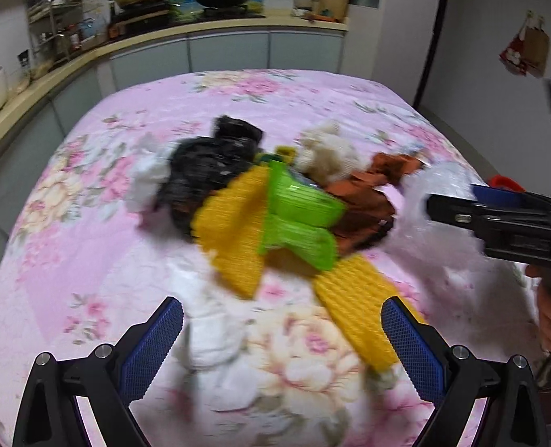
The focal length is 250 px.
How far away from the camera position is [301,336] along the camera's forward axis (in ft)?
0.475

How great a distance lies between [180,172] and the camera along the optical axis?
17.3 cm

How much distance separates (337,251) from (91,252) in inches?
8.08

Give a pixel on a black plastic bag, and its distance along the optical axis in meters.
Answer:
[204,166], 0.177 meters

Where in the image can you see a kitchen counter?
(81,60)

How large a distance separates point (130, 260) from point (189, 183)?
8.0 cm

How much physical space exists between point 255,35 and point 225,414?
1.221 meters

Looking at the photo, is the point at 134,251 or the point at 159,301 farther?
the point at 134,251

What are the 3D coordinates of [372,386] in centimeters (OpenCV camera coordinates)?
(6.0, 10.1, 12.2)

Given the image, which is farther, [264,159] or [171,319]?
[264,159]

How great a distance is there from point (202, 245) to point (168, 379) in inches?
3.47

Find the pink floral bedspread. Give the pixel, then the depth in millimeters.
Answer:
(119,214), 205 millimeters

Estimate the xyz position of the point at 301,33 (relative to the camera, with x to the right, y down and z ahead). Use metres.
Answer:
(0.116, -0.890, 0.911)

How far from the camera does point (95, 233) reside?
0.622 ft

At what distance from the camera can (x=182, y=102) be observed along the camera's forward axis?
34.9 centimetres

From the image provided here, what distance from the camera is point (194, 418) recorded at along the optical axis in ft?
0.349

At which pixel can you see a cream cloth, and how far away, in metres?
(329, 149), 0.163 metres

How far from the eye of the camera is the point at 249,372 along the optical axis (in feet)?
0.421

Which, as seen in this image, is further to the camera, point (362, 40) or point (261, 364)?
point (362, 40)

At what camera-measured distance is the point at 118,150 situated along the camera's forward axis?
0.876 feet

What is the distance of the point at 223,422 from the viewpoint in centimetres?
10.7
